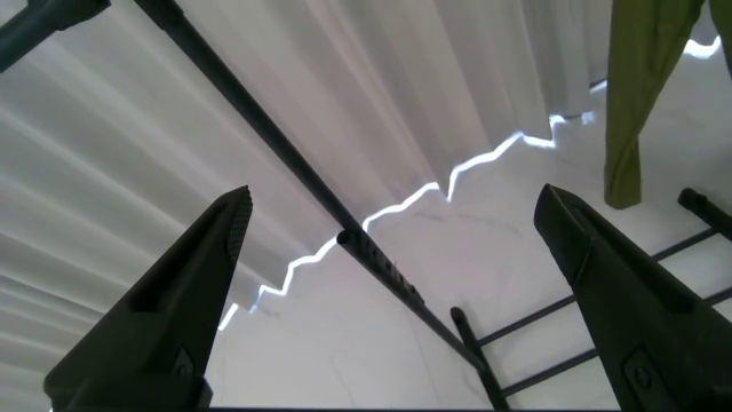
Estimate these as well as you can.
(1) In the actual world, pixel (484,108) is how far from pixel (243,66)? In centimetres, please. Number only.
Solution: 82.6
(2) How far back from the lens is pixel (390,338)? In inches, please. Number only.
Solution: 47.6
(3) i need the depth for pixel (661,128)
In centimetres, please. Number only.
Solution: 119.6
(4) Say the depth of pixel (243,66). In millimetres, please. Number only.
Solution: 1064
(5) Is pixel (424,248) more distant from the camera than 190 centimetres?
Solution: No
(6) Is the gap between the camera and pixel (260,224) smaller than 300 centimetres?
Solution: Yes
